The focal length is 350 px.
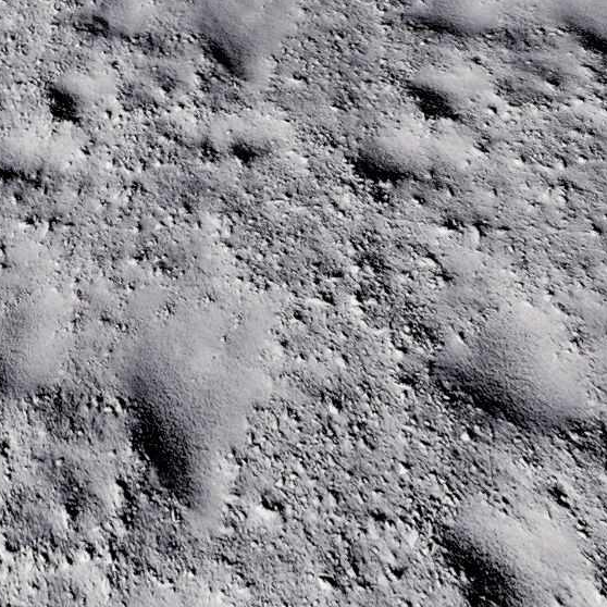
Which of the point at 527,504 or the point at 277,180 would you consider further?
the point at 277,180

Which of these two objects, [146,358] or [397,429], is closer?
[397,429]

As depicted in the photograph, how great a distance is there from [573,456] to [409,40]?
439cm

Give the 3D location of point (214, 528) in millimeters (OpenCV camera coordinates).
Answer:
(-630, 1585, 2501)

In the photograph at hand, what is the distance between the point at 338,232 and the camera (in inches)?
127

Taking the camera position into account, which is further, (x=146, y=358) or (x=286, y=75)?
(x=286, y=75)

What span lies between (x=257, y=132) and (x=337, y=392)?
2.77m

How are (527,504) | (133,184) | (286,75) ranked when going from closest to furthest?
(527,504), (133,184), (286,75)

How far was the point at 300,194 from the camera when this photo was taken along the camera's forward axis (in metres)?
3.40

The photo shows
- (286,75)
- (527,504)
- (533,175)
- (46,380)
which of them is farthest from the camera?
(286,75)

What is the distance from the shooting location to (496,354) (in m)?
2.73

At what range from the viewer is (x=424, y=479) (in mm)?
2505

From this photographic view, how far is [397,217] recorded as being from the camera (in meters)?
3.23

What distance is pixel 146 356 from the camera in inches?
116

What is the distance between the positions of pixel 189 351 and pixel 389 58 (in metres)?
3.86

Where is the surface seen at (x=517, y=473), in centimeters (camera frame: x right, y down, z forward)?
(147, 116, 245)

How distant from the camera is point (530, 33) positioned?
12.5 ft

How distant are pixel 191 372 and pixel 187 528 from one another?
3.60 feet

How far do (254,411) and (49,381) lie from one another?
178 centimetres

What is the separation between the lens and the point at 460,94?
3.63 metres

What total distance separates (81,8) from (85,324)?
4293mm

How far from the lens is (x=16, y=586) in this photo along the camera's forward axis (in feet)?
8.25

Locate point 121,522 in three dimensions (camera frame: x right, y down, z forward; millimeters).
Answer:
(-1332, 1595, 2568)
